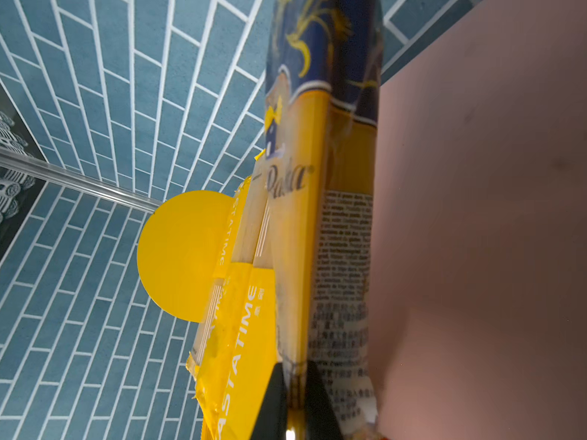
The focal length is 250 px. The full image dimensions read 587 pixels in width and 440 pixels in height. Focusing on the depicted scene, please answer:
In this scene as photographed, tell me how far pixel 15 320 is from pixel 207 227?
55.3cm

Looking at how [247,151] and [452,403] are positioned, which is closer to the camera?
[452,403]

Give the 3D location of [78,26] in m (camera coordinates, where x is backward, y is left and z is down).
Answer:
(-0.325, 0.273, -0.230)

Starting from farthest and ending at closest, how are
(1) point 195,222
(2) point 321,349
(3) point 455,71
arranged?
(1) point 195,222, (3) point 455,71, (2) point 321,349

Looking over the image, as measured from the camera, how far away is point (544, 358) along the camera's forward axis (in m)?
0.077

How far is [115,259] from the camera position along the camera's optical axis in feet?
2.271

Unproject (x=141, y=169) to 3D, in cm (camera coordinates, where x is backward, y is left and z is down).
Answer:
(-61.8, 37.4, -11.6)

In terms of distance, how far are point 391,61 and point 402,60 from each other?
12 mm

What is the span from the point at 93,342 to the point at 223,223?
51.5 cm

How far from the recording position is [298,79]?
74mm

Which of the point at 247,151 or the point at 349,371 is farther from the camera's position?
the point at 247,151

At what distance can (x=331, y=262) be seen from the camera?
76mm

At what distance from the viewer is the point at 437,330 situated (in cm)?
10.4

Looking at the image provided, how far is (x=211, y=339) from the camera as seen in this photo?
0.275 m

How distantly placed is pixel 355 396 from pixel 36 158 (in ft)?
2.947

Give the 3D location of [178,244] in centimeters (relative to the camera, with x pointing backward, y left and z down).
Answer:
(-38.8, 17.9, 3.6)

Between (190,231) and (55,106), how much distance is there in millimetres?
349

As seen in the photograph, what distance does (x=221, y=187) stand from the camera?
653mm

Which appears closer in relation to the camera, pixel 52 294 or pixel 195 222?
pixel 195 222

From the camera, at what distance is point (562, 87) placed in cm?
9.5

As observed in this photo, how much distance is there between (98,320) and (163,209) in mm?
469

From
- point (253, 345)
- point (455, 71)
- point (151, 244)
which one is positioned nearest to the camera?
point (455, 71)

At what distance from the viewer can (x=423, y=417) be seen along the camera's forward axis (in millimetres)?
97
